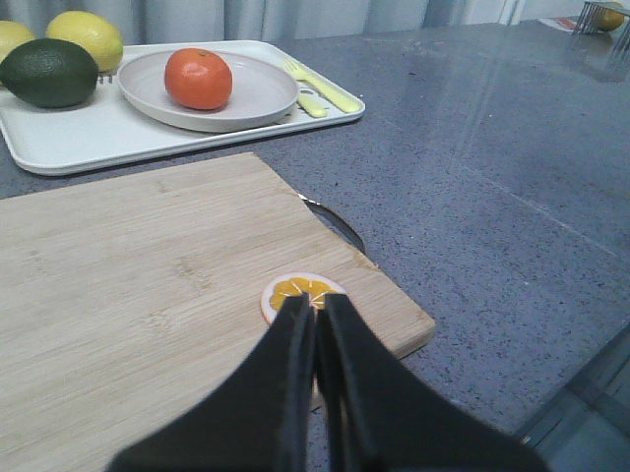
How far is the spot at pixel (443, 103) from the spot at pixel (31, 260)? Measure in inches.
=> 21.0
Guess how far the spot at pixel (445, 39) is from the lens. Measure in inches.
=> 37.3
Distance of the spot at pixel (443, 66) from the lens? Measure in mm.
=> 801
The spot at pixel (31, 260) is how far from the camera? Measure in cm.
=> 30.6
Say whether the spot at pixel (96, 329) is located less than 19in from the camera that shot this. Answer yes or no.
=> yes
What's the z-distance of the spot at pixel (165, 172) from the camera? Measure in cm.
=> 40.8
